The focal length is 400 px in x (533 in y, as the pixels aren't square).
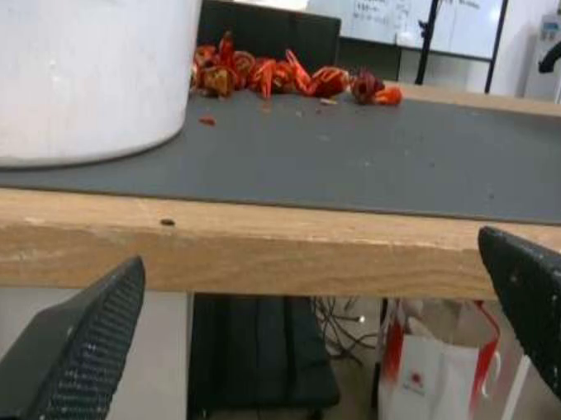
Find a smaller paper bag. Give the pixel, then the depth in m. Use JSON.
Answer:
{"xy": [434, 398], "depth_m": 1.049}

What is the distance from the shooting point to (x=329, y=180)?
0.795 feet

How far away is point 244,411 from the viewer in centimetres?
116.7

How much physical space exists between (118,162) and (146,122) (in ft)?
0.073

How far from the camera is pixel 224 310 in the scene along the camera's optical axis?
122.2 cm

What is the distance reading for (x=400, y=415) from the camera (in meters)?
1.085

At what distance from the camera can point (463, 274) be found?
0.196 meters

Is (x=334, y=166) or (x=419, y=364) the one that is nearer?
(x=334, y=166)

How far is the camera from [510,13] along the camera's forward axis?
2.813 meters

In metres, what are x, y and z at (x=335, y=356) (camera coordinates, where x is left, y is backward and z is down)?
(-0.192, -1.411, 0.386)

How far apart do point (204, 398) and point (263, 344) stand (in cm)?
24.2

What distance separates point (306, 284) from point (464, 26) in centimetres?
289.5

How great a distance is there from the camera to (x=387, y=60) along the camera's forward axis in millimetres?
2820

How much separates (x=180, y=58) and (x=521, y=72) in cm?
334.0

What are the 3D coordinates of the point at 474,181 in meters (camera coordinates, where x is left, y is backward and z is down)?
(-0.135, -0.280, -0.015)

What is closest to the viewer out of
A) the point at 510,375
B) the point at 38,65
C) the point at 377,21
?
the point at 38,65

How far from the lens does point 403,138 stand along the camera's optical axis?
369 mm
